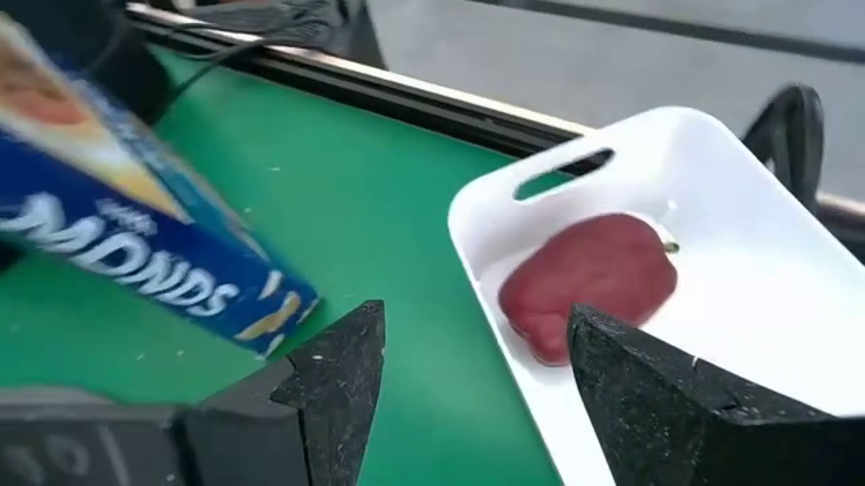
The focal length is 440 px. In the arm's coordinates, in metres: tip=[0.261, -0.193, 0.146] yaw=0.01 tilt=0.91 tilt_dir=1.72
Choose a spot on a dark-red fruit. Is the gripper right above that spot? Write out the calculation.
Dark-red fruit: pixel (592, 281)
Going straight down, the gripper lands at: (509, 419)
Error right in the image ≈ 0.048 m
Error up in the image ≈ 0.055 m
Image right, in the arm's axes = (cos(yaw), sin(yaw)) = (cos(0.01), sin(0.01)) = (1.000, 0.010)
Image up, in the arm's axes = (-sin(yaw), cos(yaw)) = (-0.010, 1.000)
Move = error right × image right + error up × image up = 0.048 × (1.000, 0.010) + 0.055 × (-0.010, 1.000) = (0.047, 0.055) m
New position = tip + move = (0.261, -0.193) + (0.047, 0.055) = (0.308, -0.138) m
Distance to move = √(0.047² + 0.055²) = 0.072 m
Lined up (within 0.02 m)? 0.072 ≥ 0.02, so no
